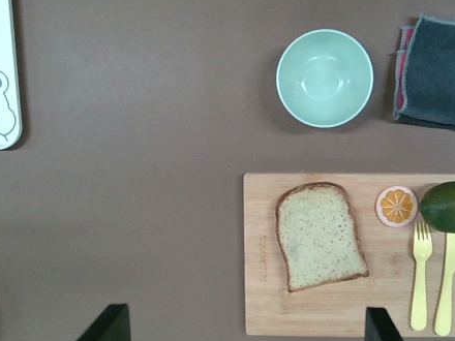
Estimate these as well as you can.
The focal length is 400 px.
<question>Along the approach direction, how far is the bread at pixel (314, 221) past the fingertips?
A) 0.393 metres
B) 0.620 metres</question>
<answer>A</answer>
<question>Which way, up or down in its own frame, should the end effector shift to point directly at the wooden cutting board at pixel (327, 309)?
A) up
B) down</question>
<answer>B</answer>
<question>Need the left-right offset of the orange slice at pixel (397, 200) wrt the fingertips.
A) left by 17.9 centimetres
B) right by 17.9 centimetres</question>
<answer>B</answer>
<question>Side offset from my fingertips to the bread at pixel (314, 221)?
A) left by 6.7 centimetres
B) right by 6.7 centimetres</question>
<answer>B</answer>
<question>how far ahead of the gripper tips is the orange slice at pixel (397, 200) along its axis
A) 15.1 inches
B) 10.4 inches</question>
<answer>A</answer>
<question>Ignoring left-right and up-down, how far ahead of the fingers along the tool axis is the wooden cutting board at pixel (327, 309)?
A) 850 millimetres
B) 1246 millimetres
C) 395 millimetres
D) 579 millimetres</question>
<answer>C</answer>
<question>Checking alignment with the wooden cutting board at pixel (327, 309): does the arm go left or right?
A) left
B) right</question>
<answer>B</answer>
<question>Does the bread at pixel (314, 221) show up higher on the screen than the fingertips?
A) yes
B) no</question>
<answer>A</answer>
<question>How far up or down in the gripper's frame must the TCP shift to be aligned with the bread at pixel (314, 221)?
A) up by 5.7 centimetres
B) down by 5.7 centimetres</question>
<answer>B</answer>
